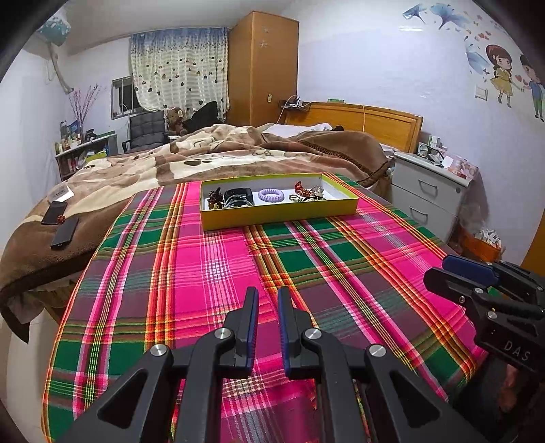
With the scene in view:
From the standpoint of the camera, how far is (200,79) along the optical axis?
2.006m

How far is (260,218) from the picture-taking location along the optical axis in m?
0.323

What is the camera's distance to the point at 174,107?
2.049 m

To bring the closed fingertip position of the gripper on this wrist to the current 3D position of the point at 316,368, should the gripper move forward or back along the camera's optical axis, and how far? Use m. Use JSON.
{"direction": "back", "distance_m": 0.065}

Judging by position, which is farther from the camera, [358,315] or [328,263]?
[328,263]

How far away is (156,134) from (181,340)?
2.574m

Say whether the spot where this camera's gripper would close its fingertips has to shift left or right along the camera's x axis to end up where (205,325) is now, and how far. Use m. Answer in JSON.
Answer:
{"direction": "left", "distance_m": 0.059}

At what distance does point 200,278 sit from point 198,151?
3.562ft

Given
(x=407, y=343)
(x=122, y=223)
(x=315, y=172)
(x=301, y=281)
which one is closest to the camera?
(x=407, y=343)

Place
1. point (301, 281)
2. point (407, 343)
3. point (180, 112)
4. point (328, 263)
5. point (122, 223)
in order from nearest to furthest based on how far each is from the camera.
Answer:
1. point (407, 343)
2. point (301, 281)
3. point (328, 263)
4. point (122, 223)
5. point (180, 112)

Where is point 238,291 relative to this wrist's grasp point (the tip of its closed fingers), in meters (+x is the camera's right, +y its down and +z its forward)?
(-0.032, 0.021, 0.082)

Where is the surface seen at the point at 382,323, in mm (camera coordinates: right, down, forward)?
(112, 85, 175)

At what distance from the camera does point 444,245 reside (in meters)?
0.295

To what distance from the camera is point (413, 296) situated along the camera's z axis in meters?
0.202

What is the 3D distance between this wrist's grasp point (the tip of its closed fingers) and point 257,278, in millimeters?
100

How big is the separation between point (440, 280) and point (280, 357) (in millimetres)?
138

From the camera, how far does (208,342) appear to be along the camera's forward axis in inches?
2.88

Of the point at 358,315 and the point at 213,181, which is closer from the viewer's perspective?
the point at 358,315

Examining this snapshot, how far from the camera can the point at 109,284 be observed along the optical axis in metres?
0.198

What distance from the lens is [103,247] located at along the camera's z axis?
0.253m

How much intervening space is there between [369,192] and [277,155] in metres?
0.696

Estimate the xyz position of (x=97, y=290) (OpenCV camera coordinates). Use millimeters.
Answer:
(-212, 64, 186)

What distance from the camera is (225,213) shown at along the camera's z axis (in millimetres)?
300

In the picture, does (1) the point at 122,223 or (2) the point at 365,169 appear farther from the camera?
(2) the point at 365,169

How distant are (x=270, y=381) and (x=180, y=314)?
10.6 centimetres

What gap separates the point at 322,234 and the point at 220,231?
0.508ft

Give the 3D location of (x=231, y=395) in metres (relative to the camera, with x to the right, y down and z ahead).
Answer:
(-0.029, 0.115, 0.120)
